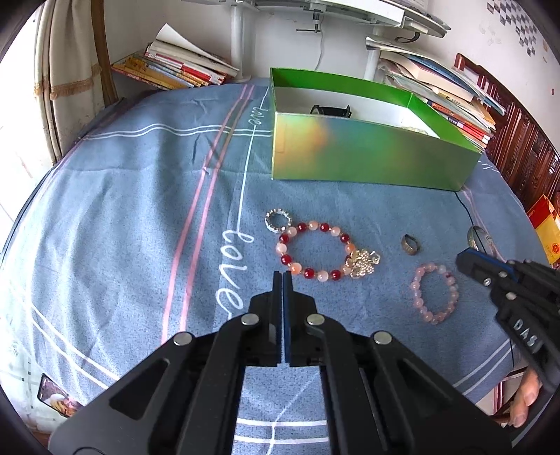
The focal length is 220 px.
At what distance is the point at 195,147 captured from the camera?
24.8 centimetres

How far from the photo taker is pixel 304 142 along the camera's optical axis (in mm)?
179

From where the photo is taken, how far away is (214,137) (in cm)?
26.4

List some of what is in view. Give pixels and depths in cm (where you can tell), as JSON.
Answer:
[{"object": "white stand pole", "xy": [238, 39], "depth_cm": 37.2}, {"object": "black watch", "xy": [331, 111], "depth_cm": 29.4}, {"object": "gold charm", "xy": [362, 263], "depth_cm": 14.6}, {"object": "pink bead bracelet", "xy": [434, 292]}, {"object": "dark ring", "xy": [410, 244]}, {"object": "green box", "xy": [368, 154], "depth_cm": 19.0}]

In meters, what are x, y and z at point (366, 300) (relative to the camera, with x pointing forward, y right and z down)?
(0.143, 0.064, 0.058)

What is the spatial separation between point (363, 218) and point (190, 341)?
0.177 m

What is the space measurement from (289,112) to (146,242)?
29.8 cm

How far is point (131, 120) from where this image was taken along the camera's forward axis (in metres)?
0.312

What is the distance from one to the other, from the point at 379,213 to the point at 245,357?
18.4cm

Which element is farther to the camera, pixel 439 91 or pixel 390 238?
pixel 439 91

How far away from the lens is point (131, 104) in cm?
37.8

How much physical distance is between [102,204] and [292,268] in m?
0.219

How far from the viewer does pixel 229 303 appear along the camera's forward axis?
13.7cm

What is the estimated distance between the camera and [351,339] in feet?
0.210

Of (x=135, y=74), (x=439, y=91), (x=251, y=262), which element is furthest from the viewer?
(x=135, y=74)

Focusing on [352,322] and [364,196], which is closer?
[352,322]

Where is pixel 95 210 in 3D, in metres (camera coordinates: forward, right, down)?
(0.177, -0.208, -0.013)

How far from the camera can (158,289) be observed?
13.6 cm
